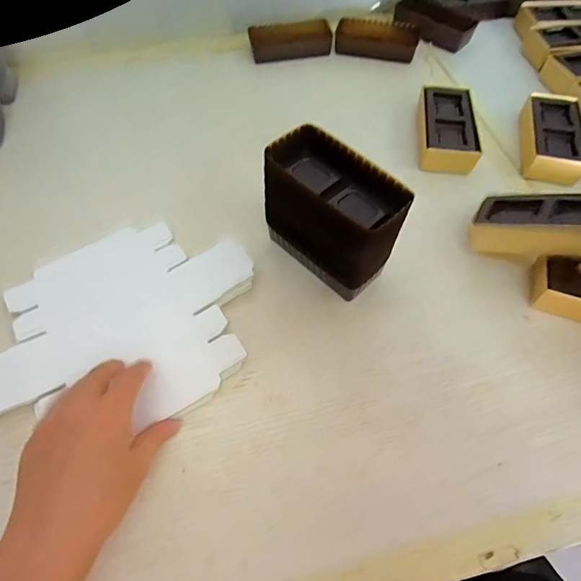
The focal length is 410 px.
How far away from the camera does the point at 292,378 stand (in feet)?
1.103

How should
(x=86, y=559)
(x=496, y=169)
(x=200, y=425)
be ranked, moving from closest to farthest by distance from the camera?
(x=86, y=559) < (x=200, y=425) < (x=496, y=169)

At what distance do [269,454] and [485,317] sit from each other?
223 millimetres

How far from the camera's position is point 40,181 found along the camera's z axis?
0.473 m

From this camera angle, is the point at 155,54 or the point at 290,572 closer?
the point at 290,572

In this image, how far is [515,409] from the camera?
326 millimetres

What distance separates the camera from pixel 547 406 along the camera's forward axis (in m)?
0.329

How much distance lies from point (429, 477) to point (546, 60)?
21.41 inches

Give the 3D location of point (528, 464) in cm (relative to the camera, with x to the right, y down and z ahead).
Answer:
(17.7, 13.0, 30.4)

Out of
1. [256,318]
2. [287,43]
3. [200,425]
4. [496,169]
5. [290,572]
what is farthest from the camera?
[287,43]

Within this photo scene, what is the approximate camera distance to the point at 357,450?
0.994ft

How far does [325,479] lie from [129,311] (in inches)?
8.61

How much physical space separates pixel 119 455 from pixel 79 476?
2.7cm

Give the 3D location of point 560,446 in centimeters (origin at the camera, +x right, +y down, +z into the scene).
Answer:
(20.6, 11.9, 31.2)

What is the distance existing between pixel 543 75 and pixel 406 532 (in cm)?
58.0

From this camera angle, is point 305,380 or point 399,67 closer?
point 305,380

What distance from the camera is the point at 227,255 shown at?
0.386m

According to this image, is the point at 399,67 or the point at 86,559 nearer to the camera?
the point at 86,559

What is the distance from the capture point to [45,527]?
0.700ft

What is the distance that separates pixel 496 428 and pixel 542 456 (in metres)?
0.036

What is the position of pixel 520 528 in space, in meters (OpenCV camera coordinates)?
(0.159, 0.165, 0.283)

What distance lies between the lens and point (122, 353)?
346mm

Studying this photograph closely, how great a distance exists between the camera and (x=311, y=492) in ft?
0.952
